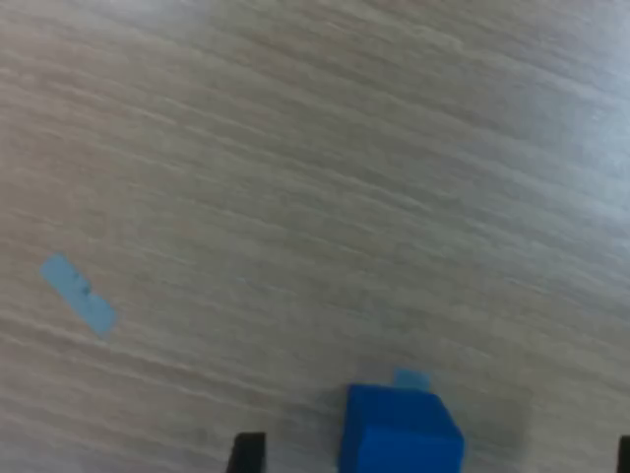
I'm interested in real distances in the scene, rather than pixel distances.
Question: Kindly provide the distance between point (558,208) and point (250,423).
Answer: About 10.2cm

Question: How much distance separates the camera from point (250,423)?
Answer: About 16.7cm

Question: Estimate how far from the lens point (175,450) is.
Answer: About 16.7cm

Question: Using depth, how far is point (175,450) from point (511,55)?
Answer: About 13.8cm

